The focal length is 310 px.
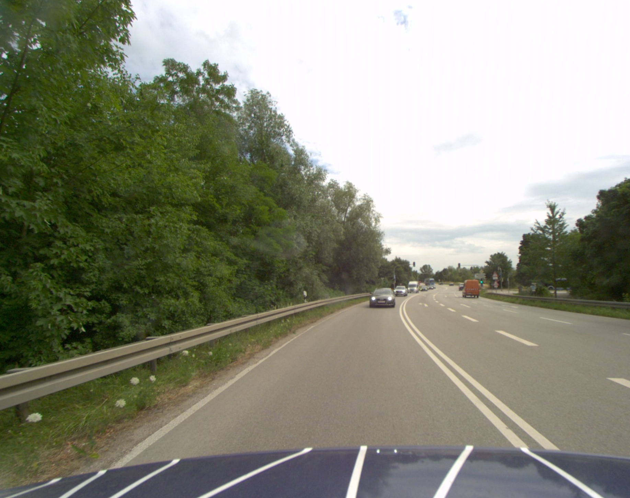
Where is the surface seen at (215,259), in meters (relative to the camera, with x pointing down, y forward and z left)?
(0.41, 11.23, 3.22)

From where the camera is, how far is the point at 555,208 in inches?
1050

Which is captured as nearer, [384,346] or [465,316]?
[384,346]

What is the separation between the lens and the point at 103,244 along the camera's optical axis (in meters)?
6.91

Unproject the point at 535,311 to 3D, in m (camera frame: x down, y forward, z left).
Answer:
(4.13, 18.84, -15.10)

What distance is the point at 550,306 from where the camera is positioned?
20.5 m

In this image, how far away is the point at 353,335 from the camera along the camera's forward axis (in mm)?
10319

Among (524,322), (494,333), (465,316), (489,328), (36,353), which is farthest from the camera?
(465,316)

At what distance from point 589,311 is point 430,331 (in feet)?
44.1

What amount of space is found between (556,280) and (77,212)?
33233 mm

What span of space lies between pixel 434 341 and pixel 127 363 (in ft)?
24.5

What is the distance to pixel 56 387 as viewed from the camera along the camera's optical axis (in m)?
3.54

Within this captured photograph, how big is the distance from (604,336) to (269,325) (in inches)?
448

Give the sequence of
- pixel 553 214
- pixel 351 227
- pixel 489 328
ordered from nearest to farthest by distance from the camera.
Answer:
pixel 489 328 < pixel 553 214 < pixel 351 227

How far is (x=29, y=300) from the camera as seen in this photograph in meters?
4.75

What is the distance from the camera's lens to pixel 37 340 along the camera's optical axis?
513cm

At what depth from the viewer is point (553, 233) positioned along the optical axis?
25158 millimetres

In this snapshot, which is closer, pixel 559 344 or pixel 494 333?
pixel 559 344

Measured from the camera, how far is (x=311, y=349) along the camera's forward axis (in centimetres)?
821

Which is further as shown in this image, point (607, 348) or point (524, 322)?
point (524, 322)

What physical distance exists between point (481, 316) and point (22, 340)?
17.8 m

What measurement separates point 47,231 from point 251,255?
364 inches

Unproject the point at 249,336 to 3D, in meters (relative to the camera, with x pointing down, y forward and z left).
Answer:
(2.58, 9.37, 1.86)
